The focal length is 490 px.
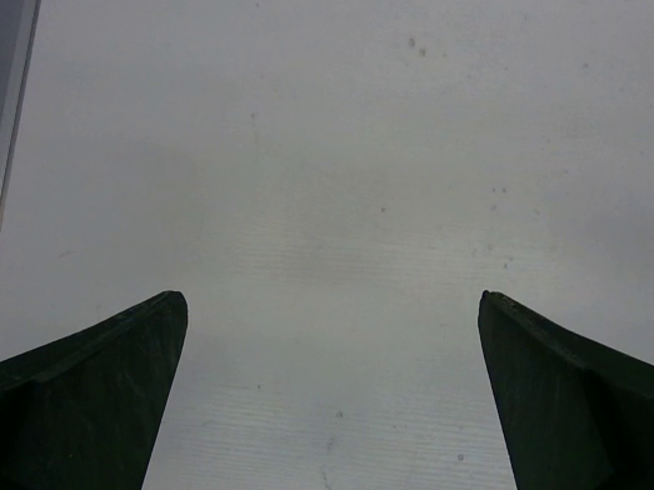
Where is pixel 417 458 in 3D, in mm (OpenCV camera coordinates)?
(64, 152, 343)

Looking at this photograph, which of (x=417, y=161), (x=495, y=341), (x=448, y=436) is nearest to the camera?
(x=495, y=341)

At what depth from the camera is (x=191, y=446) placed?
0.347 metres

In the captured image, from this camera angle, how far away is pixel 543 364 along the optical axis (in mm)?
99

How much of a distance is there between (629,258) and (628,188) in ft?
0.179

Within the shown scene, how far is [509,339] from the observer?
0.121 meters

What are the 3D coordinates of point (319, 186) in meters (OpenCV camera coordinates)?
(-0.005, -0.044, 0.369)

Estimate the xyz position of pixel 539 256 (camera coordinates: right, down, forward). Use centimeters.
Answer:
(16.0, 0.9, 35.9)

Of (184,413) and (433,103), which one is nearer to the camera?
(184,413)

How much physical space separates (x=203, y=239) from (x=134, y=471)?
0.259 meters

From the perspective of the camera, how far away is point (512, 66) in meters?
0.379

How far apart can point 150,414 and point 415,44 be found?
345 millimetres

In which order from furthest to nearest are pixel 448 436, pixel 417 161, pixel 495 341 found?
1. pixel 417 161
2. pixel 448 436
3. pixel 495 341

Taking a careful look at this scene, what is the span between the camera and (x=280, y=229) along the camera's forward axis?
36.5 cm

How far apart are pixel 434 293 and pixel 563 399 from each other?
0.883 feet

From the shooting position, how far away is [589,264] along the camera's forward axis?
358mm

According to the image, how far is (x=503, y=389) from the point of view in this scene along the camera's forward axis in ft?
0.413

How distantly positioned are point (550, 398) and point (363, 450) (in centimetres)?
27.4

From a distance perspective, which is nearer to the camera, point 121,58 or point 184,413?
point 184,413

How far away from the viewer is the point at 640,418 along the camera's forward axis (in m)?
0.066

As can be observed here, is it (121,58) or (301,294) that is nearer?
(301,294)

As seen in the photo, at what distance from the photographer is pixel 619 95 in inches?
14.76

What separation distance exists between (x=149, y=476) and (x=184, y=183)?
8.32 inches
